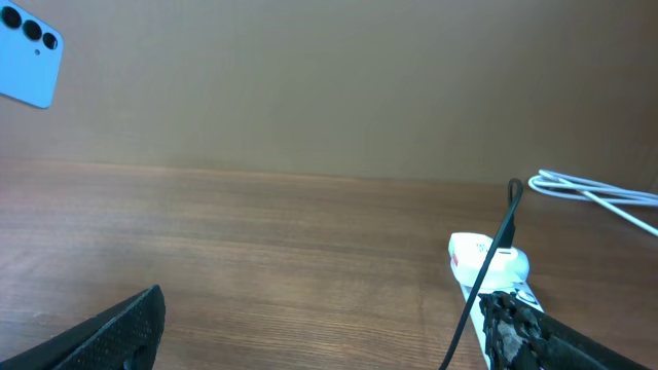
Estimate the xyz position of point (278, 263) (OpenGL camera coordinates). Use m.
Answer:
(-0.058, -0.097, -0.405)

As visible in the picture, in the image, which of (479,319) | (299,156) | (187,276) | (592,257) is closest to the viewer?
(479,319)

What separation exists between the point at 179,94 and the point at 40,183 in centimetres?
29.6

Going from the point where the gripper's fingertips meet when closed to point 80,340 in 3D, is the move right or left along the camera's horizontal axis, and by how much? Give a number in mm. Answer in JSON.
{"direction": "left", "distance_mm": 47}

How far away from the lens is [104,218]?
49.0cm

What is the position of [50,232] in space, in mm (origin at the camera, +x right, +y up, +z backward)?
(-378, -67, -454)

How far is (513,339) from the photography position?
81mm

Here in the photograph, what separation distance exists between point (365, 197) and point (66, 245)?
431 mm

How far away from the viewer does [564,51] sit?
1.702ft

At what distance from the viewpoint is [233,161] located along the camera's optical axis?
65.6cm

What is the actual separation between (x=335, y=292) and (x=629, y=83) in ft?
1.890

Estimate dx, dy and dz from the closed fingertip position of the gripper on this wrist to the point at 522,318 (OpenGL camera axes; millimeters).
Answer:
(47, 3, 17)

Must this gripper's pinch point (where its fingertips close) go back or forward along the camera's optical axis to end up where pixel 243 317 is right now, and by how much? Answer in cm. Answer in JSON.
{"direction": "forward", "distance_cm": 23.3}

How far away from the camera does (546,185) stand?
59.5 cm

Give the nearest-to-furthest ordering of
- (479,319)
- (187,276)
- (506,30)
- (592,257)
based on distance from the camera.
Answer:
(479,319) < (187,276) < (592,257) < (506,30)

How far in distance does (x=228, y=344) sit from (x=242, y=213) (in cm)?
23.9

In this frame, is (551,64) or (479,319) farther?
(551,64)

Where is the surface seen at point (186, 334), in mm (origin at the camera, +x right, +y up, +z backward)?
(-129, -140, -308)

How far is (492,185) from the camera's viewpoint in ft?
2.023

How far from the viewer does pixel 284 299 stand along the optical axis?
350 millimetres

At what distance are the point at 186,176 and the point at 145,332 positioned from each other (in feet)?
1.946

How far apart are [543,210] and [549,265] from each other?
159 mm

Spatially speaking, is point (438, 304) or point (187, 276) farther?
point (187, 276)

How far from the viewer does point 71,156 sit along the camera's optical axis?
687mm

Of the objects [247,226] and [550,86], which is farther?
[550,86]

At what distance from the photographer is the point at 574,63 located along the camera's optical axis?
52.4 cm

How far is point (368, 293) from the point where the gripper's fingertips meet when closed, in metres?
0.284
